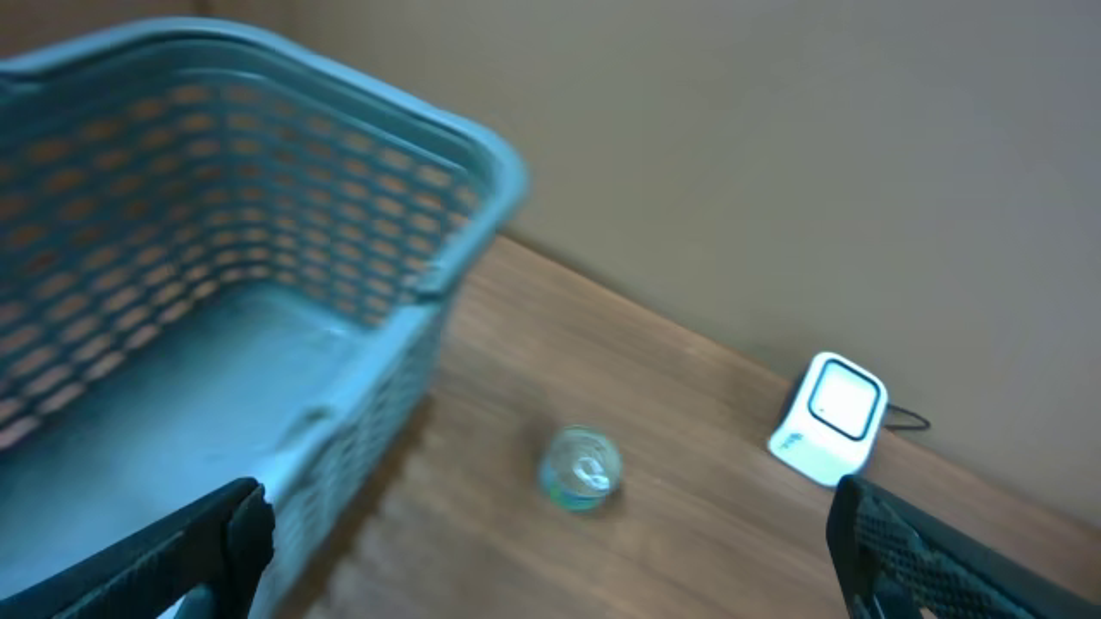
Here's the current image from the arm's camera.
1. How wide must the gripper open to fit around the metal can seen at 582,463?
7.8 cm
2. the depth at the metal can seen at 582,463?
53.4 cm
